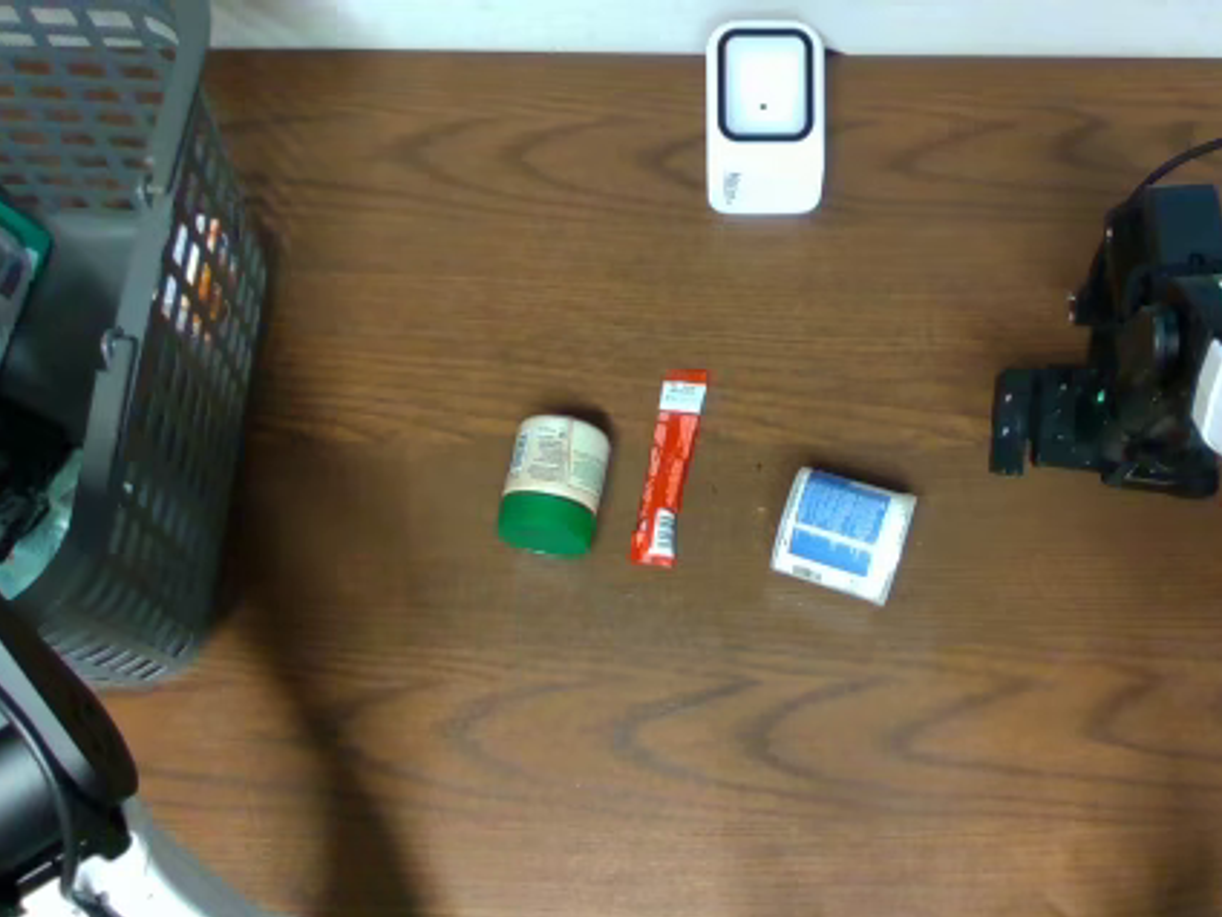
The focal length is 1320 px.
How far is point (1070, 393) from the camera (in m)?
0.799
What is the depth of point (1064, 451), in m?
0.790
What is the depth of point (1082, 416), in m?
0.787
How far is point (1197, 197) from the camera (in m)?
0.695
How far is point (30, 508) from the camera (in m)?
0.823
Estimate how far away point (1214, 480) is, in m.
0.817
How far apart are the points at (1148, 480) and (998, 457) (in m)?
0.090
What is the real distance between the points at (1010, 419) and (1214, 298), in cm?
20.5
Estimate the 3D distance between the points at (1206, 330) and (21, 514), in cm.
69.3
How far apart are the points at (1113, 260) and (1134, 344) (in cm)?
9.2
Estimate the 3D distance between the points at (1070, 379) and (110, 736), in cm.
56.2
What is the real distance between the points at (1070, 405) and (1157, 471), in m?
0.065
